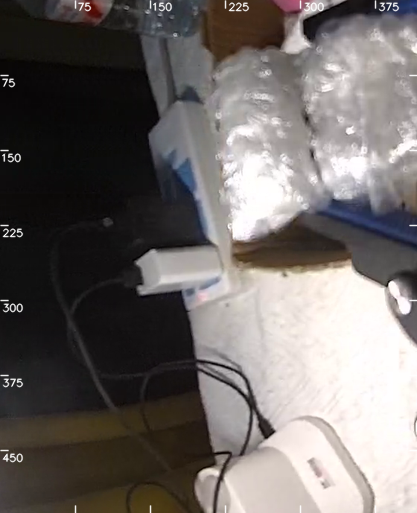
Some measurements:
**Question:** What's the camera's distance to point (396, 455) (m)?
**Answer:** about 0.270 metres

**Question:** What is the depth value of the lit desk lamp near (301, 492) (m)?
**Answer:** about 0.317 metres

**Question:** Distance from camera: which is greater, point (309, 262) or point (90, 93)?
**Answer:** point (90, 93)

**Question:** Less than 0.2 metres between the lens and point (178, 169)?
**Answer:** no

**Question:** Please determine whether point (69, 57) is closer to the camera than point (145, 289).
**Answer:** no

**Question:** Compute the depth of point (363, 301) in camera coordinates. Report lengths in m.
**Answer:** about 0.292 metres

